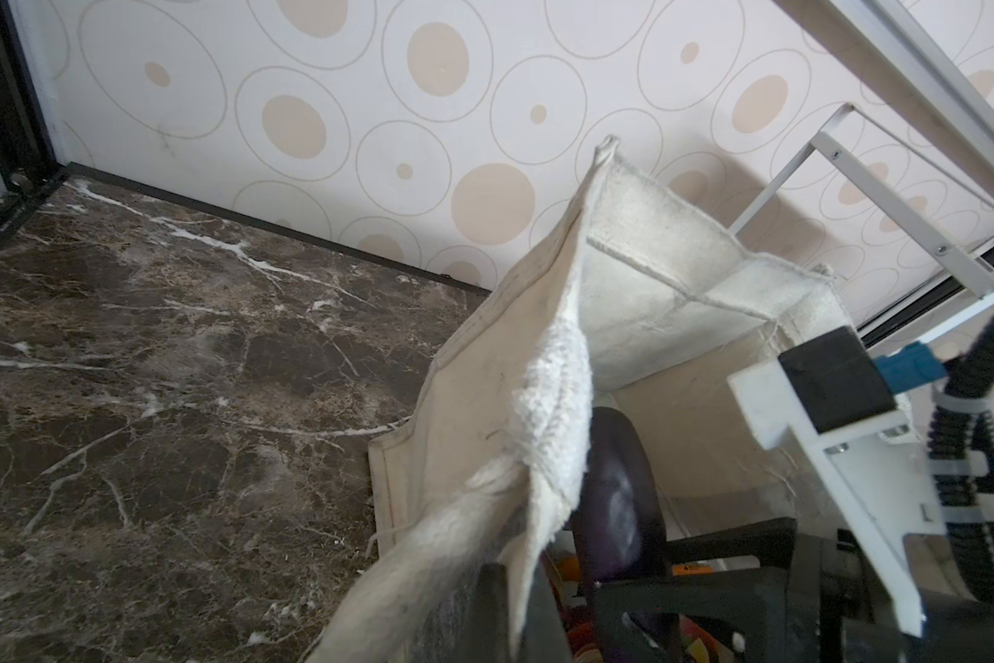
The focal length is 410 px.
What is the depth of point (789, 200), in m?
0.561
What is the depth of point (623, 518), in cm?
20.5
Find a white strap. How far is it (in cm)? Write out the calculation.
Location: (411, 555)
Opposite edges: (372, 566), (426, 615)
Span in pixels = sqrt((426 - 372)^2 + (615 - 566)^2) = 73 px
Actual span ≈ 1.5 cm
Distance from the camera = focal length * actual span / span in pixels = 410 * 1.5 / 73 = 8.4 cm
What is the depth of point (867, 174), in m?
0.318
